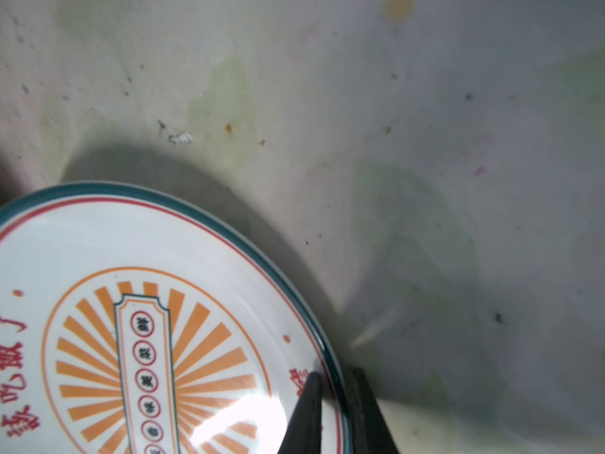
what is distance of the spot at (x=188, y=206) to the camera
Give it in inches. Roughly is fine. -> 4
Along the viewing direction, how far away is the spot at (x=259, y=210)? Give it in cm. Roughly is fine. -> 9
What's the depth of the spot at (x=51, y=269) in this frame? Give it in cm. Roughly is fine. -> 12
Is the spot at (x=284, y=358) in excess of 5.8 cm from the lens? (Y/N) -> Y.
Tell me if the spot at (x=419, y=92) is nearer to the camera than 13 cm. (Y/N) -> Y.
